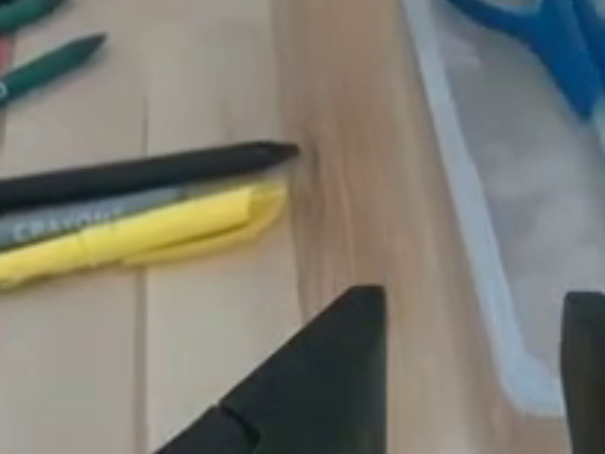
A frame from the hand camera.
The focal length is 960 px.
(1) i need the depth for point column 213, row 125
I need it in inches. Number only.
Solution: 12.5
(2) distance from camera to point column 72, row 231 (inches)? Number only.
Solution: 11.5
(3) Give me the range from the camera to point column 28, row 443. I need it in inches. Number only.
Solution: 10.3
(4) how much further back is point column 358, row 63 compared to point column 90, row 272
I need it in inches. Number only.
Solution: 1.9
